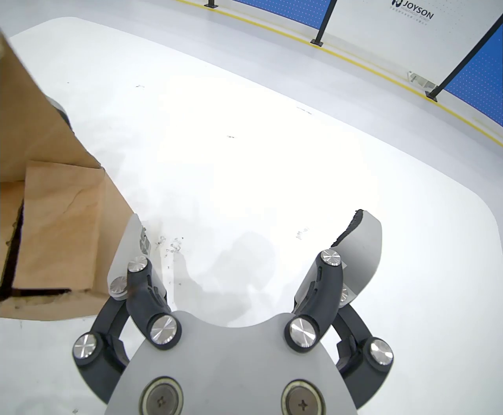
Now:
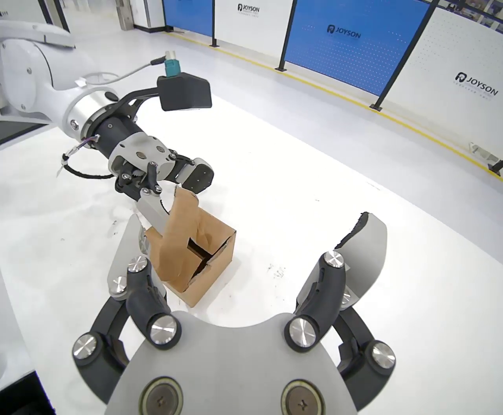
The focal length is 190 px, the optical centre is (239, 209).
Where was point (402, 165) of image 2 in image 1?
[346, 102]
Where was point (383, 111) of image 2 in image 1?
[324, 46]
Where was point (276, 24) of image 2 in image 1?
out of view
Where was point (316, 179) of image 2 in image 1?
[230, 110]
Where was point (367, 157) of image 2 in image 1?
[312, 97]
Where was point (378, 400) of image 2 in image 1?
hidden
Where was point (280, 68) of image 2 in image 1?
[210, 4]
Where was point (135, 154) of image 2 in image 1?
out of view
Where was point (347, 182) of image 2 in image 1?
[271, 109]
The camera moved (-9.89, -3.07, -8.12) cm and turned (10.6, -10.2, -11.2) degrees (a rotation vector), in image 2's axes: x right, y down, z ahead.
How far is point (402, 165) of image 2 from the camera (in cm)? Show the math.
Match in image 1: (346, 102)
Lens distortion: too large to triangulate
Estimated depth ≈ 149.8 cm
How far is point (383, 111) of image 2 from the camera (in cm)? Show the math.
Match in image 1: (324, 46)
Lens distortion: too large to triangulate
Estimated depth ≈ 202.7 cm
